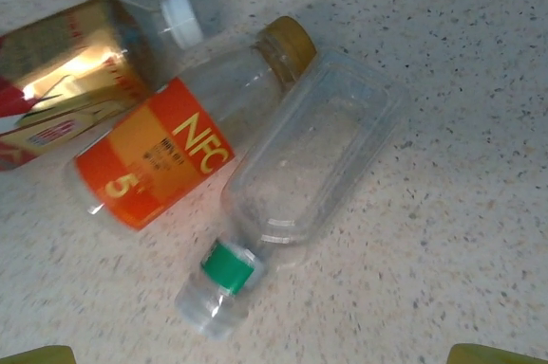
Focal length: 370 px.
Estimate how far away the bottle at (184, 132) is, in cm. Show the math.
Actual size ≈ 15.6 cm
Edges: (86, 208), (309, 37)
Size in the image = √((309 − 86)² + (208 − 37)²) = 281 px
Distance = focal length × actual size / size in the image = 370 × 15.6 / 281 = 20.5 cm
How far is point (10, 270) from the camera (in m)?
0.279
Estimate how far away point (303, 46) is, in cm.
20.6
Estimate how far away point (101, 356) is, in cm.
25.6
